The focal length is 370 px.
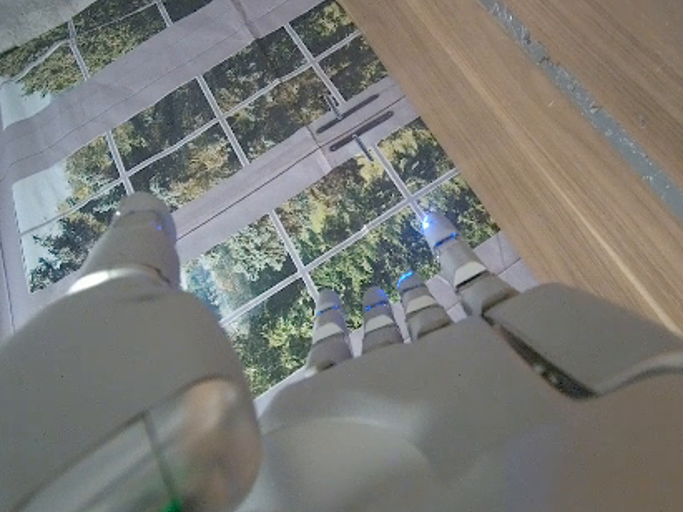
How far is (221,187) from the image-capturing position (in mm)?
652

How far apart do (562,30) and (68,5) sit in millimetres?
1089

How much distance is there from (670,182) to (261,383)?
48.8 centimetres

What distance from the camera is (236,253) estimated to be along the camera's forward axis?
60.2cm

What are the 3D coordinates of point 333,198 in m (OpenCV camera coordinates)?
(-0.011, -0.086, 0.606)

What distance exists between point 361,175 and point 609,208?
36.6 centimetres

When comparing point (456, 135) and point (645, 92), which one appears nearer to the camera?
point (645, 92)

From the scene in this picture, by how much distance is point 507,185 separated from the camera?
0.466 meters

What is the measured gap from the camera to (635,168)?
0.910ft

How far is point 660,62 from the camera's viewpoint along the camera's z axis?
0.224 m

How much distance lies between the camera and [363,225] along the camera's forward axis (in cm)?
58.2

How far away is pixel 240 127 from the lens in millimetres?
688

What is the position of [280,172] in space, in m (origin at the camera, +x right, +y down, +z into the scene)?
(-0.102, -0.131, 0.639)

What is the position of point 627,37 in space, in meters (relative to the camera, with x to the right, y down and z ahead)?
(0.193, -0.135, 0.237)

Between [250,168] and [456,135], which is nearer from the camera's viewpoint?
[456,135]

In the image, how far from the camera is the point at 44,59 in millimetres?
855

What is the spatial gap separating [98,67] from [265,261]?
580 mm

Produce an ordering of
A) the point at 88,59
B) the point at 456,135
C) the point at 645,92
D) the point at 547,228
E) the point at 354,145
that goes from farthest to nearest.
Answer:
the point at 88,59
the point at 354,145
the point at 456,135
the point at 547,228
the point at 645,92

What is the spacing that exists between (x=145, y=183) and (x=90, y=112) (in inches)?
8.79

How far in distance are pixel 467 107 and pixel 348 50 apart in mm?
333

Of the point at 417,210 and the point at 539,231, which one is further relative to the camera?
the point at 417,210

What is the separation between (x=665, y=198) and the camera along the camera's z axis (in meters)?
0.265

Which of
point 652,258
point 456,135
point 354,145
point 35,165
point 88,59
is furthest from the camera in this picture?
point 88,59
